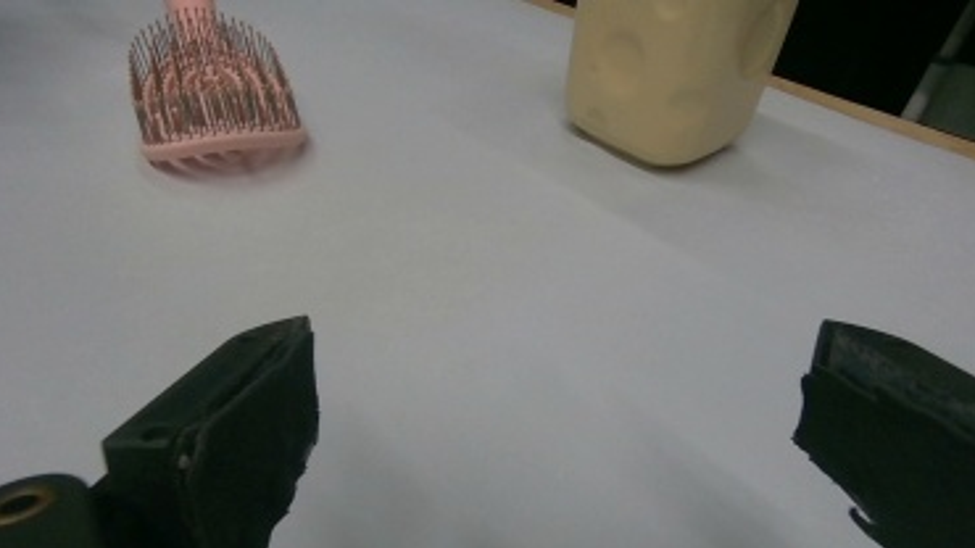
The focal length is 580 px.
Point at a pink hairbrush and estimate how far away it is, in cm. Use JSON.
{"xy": [212, 88], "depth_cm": 26.9}
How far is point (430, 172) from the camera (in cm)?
27.3
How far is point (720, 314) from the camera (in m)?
0.211
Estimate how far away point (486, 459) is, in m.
0.157
